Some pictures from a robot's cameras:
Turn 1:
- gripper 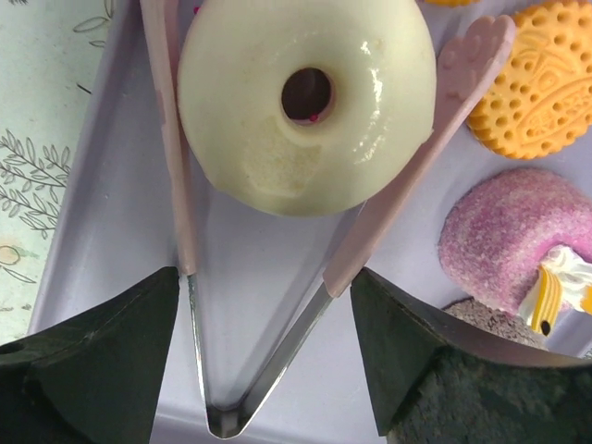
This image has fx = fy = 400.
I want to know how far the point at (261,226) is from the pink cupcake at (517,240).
Approximately 8.5cm
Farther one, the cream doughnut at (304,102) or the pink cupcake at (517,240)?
The pink cupcake
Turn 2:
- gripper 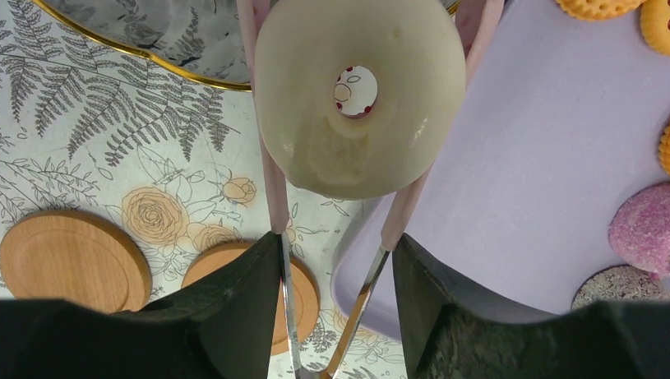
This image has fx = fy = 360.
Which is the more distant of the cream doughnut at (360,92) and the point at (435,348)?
The cream doughnut at (360,92)
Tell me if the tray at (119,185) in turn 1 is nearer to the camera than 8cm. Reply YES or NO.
NO
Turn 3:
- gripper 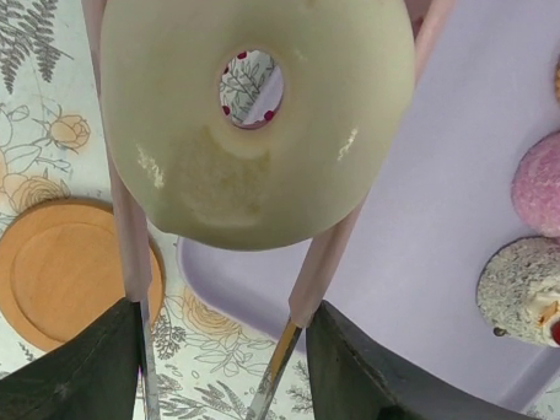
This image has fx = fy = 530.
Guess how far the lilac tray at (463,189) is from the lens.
Approximately 28.0cm
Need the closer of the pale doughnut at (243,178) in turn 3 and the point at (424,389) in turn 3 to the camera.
The point at (424,389) in turn 3
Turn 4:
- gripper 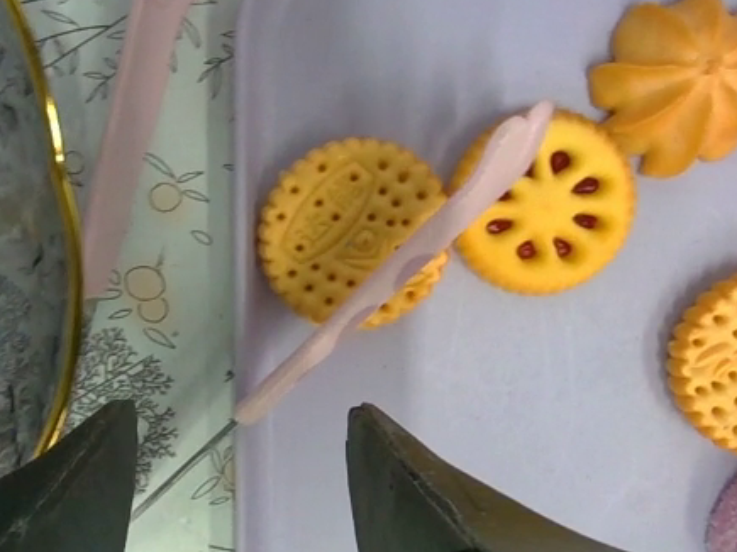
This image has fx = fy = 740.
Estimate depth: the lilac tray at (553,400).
Approximately 20.7cm
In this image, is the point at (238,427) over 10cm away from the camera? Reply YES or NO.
YES
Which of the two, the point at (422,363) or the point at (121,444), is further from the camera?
The point at (422,363)
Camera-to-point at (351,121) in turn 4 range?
Approximately 19.4cm
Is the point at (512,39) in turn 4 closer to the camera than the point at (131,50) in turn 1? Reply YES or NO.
NO
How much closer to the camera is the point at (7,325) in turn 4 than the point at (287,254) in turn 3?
8.7cm
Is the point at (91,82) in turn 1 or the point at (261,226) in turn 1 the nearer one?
The point at (91,82) in turn 1
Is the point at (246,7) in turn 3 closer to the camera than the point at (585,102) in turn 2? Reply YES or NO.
YES
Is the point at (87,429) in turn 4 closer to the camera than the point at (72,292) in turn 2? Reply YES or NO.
YES
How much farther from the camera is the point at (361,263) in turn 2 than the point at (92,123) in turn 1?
10.0cm
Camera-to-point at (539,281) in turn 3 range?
Approximately 26.7cm
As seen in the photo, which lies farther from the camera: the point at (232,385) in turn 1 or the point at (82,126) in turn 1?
The point at (232,385) in turn 1
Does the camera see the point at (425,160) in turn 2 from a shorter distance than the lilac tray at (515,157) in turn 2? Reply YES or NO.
YES
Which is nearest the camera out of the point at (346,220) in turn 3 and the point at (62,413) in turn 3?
The point at (62,413) in turn 3
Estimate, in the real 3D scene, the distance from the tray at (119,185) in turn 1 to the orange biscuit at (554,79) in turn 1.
Approximately 14.4cm
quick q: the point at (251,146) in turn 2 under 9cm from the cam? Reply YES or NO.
NO
